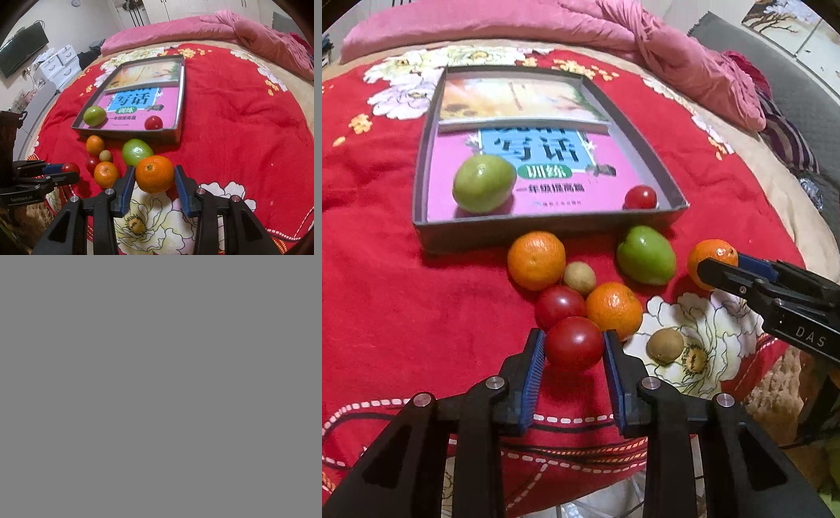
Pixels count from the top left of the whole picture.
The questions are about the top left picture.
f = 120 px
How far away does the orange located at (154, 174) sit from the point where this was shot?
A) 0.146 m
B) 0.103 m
B) 0.103 m
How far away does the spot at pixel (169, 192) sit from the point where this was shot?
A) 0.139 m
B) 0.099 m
A) 0.139 m
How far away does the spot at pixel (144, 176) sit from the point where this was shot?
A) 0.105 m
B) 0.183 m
A) 0.105 m
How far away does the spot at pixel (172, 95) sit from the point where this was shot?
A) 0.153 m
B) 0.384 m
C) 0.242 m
C) 0.242 m
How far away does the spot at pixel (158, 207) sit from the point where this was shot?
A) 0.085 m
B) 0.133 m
B) 0.133 m
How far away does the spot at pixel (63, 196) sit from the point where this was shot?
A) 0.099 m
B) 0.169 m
B) 0.169 m
